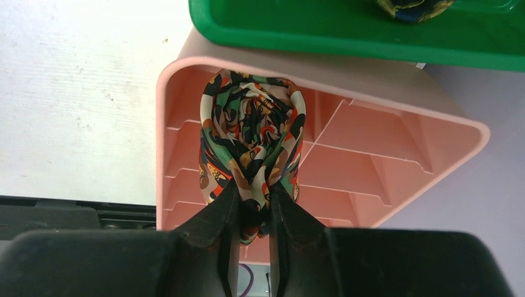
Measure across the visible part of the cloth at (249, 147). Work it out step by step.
Actual span ≈ 8.8 cm
Endpoints: (241, 242), (256, 76)
Span in pixels = √((256 − 241)² + (242 − 76)²) = 167 px
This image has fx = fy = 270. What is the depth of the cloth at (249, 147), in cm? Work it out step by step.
Distance from the camera = focal length × actual span / span in pixels = 270 × 8.8 / 167 = 14.2 cm
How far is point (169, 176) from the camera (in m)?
0.226
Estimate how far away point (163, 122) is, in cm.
17.1
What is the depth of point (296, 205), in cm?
9.7
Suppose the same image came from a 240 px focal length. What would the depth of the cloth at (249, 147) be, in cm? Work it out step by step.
Distance from the camera = focal length × actual span / span in pixels = 240 × 8.8 / 167 = 12.6 cm
